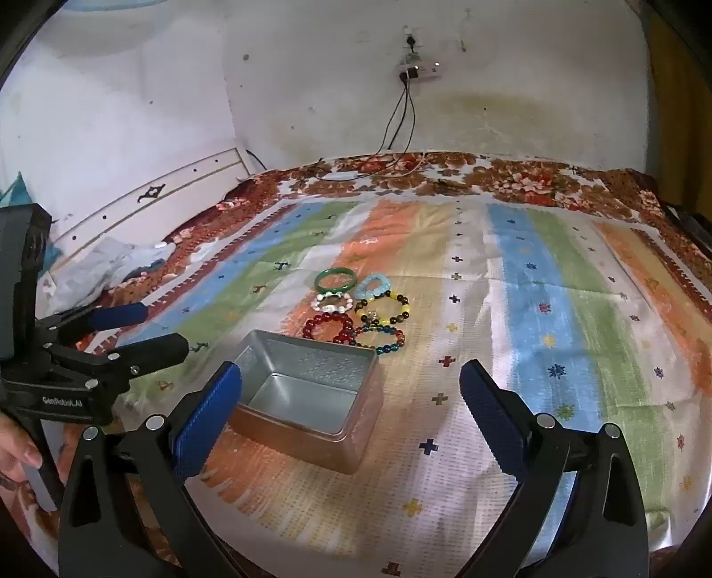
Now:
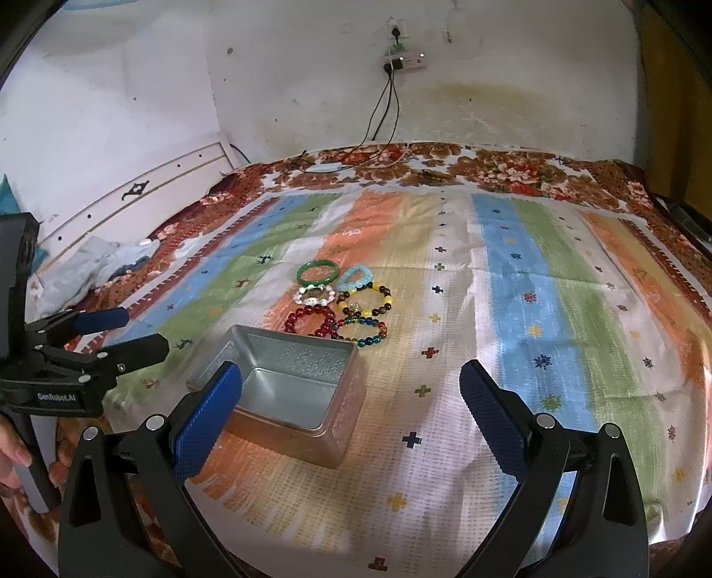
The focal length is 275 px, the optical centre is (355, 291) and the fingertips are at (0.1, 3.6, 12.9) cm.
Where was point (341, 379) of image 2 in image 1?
[362, 385]
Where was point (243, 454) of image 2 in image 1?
[259, 458]
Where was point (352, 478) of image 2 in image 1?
[368, 483]
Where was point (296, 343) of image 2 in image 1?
[315, 349]
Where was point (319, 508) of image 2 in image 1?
[334, 513]
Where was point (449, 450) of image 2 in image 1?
[465, 457]
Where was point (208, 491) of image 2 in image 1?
[222, 495]
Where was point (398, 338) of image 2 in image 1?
[416, 346]
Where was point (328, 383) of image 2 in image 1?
[347, 390]
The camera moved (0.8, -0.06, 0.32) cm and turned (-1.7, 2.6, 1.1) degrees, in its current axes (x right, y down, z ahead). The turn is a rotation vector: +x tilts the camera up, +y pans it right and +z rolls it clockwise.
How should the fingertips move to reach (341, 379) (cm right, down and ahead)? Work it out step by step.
In image 1: (362, 385)
Lens distortion: too large to triangulate
Estimated depth ≈ 20.0 cm
Right of the camera ≈ -1.0 cm
Down from the camera ≈ 6.6 cm
Offset = (right, down, depth) − fingertips = (-1.0, 6.6, 20.0) − (0.1, 3.6, 12.9) = (-1.1, 3.0, 7.1) cm
Between the fingers? no
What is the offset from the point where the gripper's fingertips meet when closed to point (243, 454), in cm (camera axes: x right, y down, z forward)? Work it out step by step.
In image 1: (259, 458)
Lens distortion: too large to triangulate
Estimated depth ≈ 21.1 cm
Right of the camera ≈ -10.6 cm
Down from the camera ≈ 15.4 cm
Offset = (right, down, depth) − fingertips = (-10.6, 15.4, 21.1) − (0.1, 3.6, 12.9) = (-10.7, 11.8, 8.2) cm
Between the fingers? no
